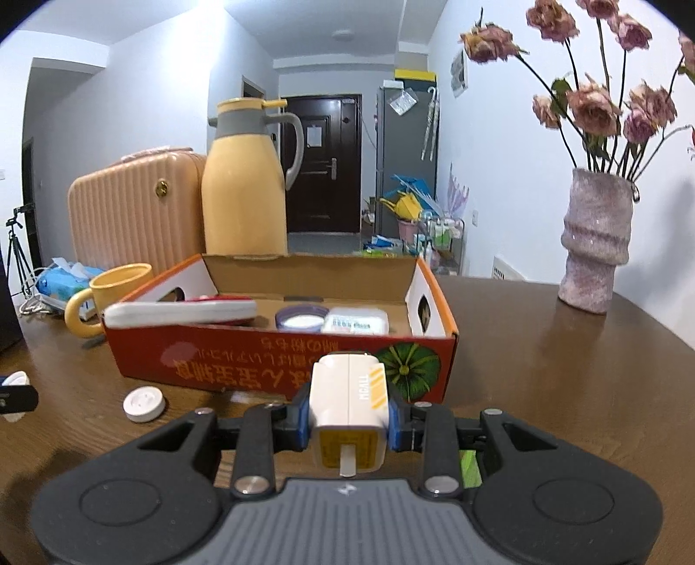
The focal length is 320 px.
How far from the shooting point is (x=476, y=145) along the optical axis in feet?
5.22

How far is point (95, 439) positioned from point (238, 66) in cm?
360.6

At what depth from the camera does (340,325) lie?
11.52 inches

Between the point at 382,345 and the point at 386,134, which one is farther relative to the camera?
the point at 386,134

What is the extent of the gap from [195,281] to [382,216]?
267.9 cm

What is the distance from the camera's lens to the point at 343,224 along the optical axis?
4.45 metres

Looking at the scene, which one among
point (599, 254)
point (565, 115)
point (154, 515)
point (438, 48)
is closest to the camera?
point (154, 515)

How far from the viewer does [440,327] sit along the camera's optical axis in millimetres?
264

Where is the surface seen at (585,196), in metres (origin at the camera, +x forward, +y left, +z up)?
(0.390, -0.379, 0.188)

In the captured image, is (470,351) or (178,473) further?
(470,351)

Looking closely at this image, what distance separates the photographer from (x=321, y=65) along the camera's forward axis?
3.49 metres

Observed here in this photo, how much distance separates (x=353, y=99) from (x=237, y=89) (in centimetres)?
179.0

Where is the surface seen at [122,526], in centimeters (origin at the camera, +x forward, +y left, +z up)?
(3.6, 3.9, -3.6)

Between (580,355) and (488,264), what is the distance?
129.0 centimetres

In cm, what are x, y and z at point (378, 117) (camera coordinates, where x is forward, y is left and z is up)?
(254.3, -27.5, 177.8)

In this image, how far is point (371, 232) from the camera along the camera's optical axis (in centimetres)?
343.1

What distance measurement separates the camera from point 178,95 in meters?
2.03

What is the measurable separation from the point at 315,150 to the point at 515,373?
176.35 inches

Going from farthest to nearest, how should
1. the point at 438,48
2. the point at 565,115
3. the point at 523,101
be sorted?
the point at 438,48 > the point at 523,101 > the point at 565,115

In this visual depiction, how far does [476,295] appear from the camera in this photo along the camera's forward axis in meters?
0.50

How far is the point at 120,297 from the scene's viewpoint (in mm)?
324

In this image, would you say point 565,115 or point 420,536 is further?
point 565,115

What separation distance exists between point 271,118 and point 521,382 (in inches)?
19.33
